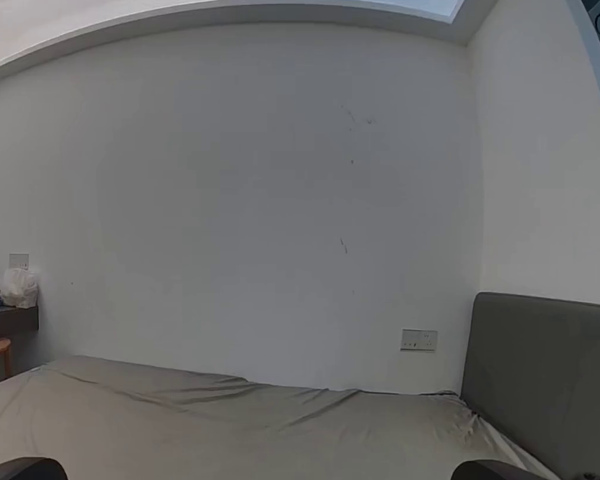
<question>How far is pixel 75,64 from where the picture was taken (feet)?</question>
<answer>5.4</answer>
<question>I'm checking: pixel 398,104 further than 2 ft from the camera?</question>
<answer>Yes.</answer>
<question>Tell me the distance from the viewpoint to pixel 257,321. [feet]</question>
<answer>4.8</answer>
